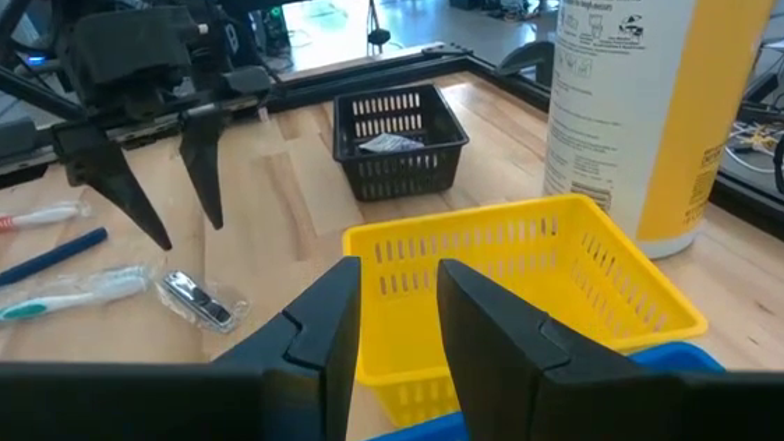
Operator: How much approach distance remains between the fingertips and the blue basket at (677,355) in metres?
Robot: 0.051 metres ahead.
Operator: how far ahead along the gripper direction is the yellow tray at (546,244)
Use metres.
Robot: Approximately 0.166 metres.
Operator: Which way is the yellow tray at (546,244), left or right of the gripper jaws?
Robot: Right for the yellow tray at (546,244).
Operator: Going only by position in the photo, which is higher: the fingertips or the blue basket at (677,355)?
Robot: In the photo, the fingertips appear higher than the blue basket at (677,355).
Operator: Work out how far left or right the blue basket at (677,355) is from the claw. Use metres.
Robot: Something like 0.115 metres to the right.
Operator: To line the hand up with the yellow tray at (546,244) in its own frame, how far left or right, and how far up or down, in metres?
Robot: It's 0.106 metres to the right and 0.076 metres down.
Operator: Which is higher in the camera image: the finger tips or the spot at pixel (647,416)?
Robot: The finger tips are higher in the camera image.
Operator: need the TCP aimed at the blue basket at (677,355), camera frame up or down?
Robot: Down, toward the blue basket at (677,355).
